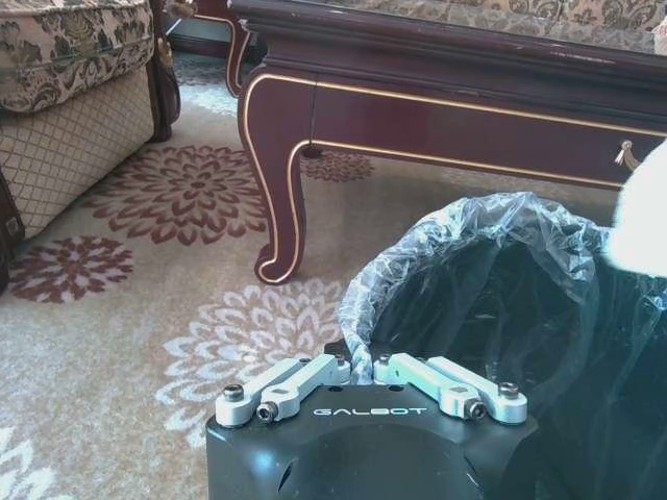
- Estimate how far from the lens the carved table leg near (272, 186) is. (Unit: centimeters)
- roughly 72.8 centimeters
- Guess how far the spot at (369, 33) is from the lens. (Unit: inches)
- roughly 21.8 inches
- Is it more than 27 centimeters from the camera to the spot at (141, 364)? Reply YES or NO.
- YES
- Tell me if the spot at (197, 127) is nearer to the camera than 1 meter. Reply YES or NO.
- NO
